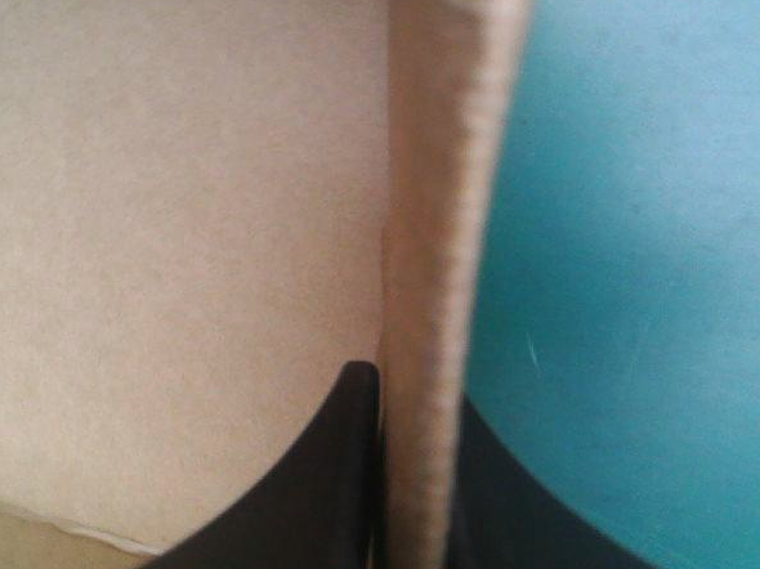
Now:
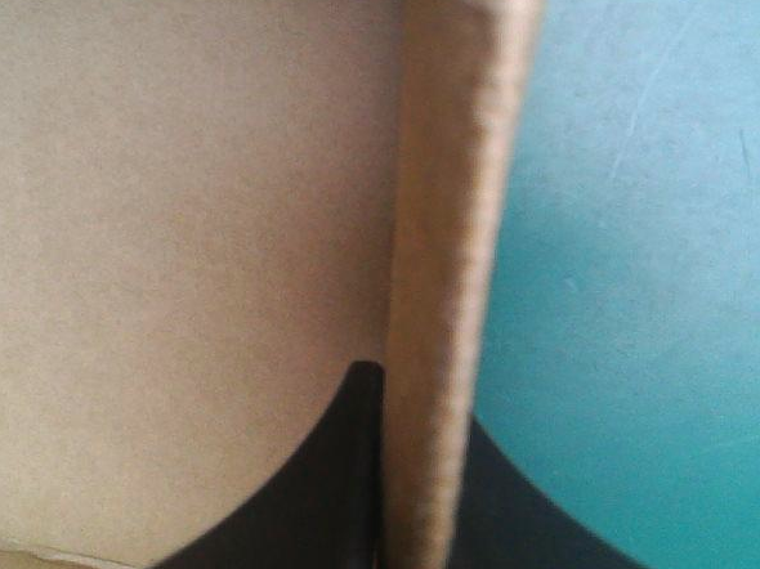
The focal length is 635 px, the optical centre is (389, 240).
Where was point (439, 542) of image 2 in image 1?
on the gripper
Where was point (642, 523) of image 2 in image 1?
out of view
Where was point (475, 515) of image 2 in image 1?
on the gripper
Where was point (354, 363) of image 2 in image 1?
on the gripper
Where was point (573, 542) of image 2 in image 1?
on the gripper
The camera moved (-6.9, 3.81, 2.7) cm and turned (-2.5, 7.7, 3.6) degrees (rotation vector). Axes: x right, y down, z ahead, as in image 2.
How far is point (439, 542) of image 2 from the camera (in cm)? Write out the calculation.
Same point in image 1: it moves with the camera, so can't triangulate
Depth by eye: about 6.6 cm
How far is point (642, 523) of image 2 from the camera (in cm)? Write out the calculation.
Same point in image 1: out of view, so can't triangulate
Depth by eye: about 16.1 cm
